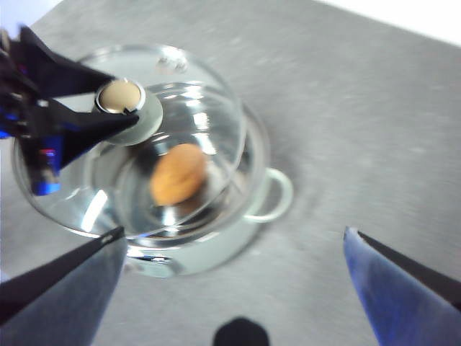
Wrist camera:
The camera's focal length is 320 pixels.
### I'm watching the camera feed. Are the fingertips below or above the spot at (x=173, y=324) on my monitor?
above

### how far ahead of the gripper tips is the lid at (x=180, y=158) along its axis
0.287 m

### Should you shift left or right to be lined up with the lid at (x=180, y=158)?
left

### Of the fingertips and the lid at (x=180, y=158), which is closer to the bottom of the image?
the fingertips

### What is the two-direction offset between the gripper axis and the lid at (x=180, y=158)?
left 0.072 m and down 0.065 m

